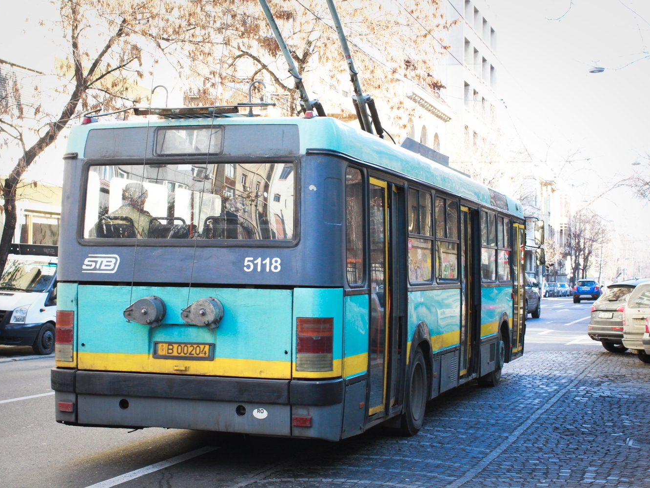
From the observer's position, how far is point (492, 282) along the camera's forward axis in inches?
461

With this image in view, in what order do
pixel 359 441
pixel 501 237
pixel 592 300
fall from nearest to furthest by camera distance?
1. pixel 359 441
2. pixel 501 237
3. pixel 592 300

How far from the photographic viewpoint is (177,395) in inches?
245

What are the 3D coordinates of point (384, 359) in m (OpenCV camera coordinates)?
(0.55, 1.07, 7.36)

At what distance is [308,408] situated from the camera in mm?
6025

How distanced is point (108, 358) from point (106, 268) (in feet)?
2.40

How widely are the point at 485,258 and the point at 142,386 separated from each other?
6368 mm

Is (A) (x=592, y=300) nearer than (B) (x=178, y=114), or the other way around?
(B) (x=178, y=114)

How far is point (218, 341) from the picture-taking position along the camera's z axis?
6253 mm

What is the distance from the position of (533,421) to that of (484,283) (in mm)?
2433

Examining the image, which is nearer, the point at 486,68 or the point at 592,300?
the point at 592,300

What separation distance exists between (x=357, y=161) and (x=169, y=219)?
164 centimetres

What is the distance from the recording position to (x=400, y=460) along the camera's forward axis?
712 centimetres

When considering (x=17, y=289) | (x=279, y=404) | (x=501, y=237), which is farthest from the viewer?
(x=17, y=289)

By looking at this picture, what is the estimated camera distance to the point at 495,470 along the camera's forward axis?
6865mm

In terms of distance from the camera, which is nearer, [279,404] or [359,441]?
[279,404]

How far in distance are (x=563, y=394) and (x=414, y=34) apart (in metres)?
14.9

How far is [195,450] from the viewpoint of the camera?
7.39 m

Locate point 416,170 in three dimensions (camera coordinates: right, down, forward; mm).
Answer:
(968, -784, 8434)

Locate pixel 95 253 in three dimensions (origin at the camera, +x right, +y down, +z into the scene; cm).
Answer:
(-190, 8, 661)

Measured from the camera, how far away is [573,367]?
15495mm

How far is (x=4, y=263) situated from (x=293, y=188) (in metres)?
12.0

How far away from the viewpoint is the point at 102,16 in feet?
54.8
